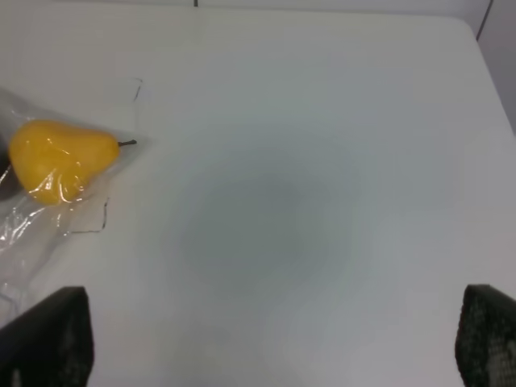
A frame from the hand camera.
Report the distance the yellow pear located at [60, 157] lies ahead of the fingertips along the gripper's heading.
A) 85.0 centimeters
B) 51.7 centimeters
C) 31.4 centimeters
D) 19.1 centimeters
C) 31.4 centimeters
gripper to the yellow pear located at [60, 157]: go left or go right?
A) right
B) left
B) left
